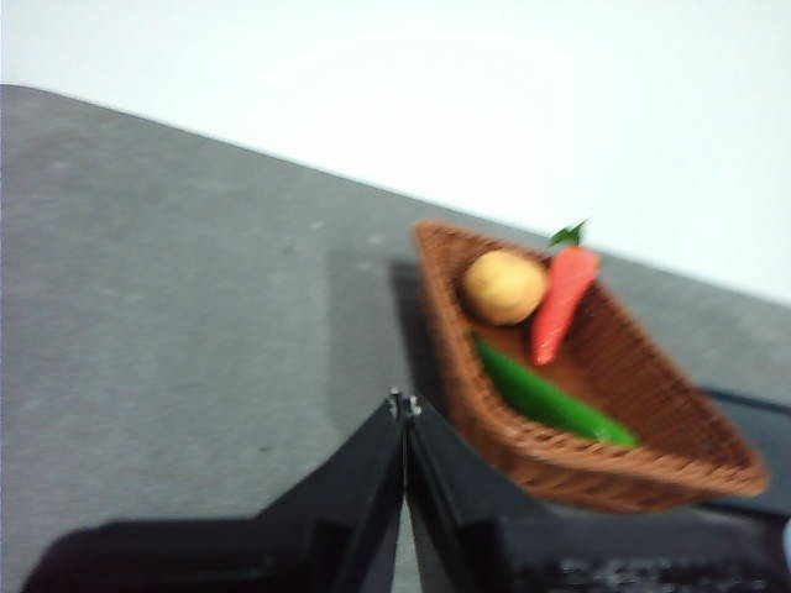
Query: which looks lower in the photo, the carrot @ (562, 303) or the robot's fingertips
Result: the robot's fingertips
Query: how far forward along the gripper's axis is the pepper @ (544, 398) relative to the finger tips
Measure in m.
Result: 0.207 m
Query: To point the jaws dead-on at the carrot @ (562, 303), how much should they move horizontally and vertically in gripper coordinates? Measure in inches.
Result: right 5.4 in, down 4.1 in
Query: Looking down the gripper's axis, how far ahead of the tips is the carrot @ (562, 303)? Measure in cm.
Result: 34.0 cm
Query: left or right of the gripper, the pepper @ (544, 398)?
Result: right
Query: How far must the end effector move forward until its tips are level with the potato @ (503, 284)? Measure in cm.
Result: 31.7 cm
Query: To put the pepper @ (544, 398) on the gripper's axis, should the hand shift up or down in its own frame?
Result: down
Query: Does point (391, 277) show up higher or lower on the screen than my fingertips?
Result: higher
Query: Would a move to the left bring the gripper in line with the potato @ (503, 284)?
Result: nope
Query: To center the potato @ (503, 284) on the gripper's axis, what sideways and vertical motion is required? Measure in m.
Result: right 0.080 m, down 0.078 m
